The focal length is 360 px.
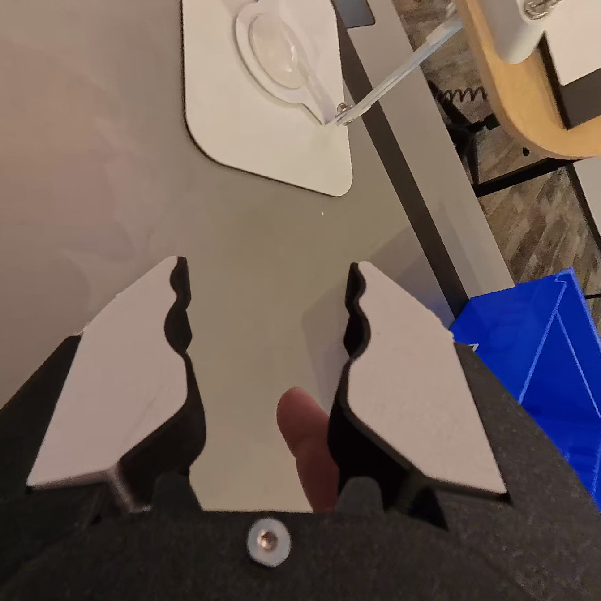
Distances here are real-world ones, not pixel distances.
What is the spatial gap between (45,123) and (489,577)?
0.814 feet

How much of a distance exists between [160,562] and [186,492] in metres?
0.011

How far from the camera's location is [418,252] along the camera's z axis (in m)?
0.411

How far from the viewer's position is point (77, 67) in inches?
7.75

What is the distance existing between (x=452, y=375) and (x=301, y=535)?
5.0cm

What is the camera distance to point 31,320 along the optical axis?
0.542 feet

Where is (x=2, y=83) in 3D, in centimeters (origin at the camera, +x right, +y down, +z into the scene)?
(-15.5, -11.3, 17.0)

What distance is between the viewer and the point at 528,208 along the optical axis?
2985mm

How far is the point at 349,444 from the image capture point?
73mm

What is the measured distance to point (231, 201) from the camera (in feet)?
0.839

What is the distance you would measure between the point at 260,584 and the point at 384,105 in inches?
18.05

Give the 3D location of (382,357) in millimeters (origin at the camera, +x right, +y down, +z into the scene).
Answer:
(18, 13, 87)

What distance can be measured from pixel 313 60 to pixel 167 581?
39.1 centimetres

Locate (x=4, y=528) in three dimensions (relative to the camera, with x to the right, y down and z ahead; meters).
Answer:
(-0.044, 0.034, 0.050)

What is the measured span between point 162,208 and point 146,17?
5.34 inches

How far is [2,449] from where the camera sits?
0.059 meters

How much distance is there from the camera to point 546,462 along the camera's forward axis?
0.069 meters

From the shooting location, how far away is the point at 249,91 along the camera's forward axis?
279mm
